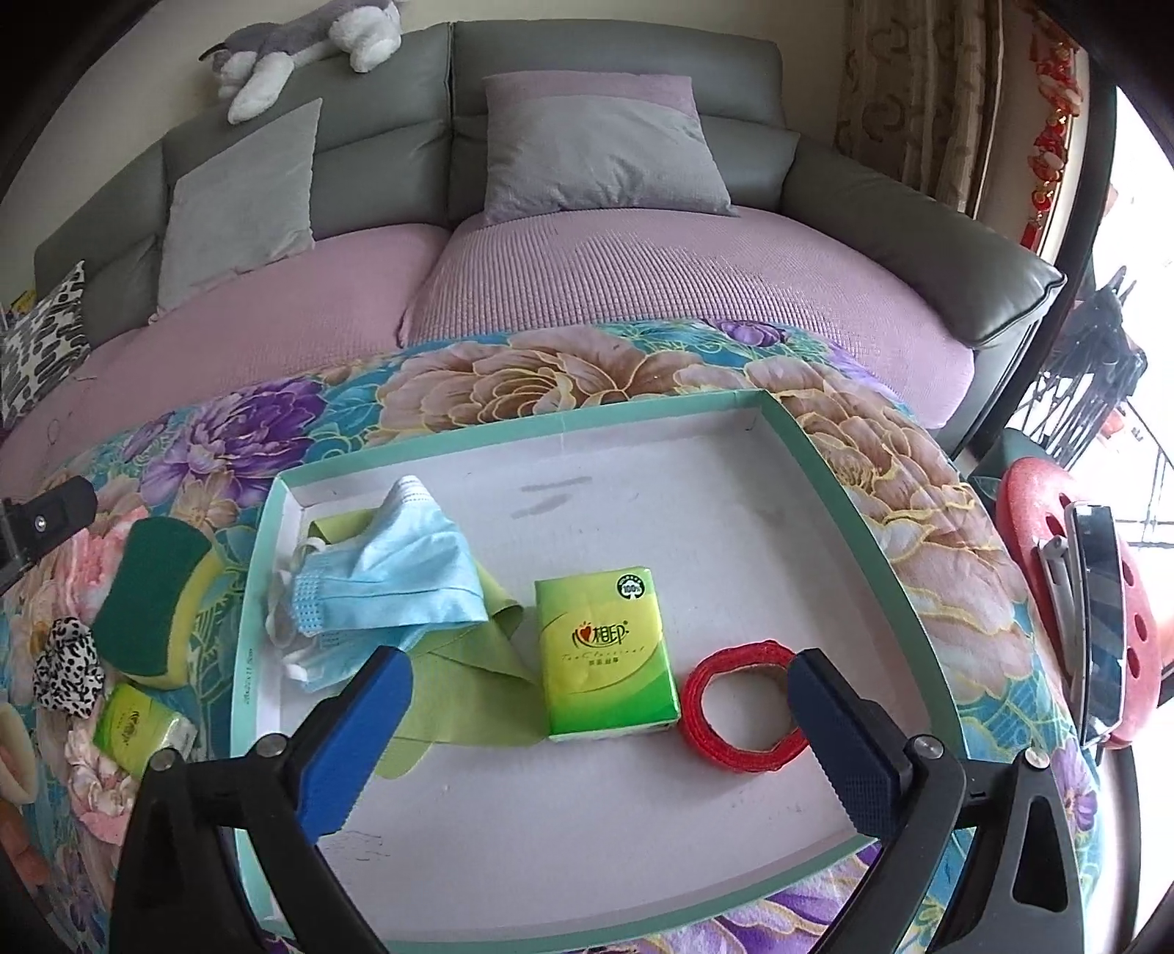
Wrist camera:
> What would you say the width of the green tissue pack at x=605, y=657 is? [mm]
45 mm
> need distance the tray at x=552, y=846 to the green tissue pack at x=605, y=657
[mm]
77 mm
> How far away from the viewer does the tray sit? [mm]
133 mm
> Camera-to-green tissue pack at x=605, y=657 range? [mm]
156 mm
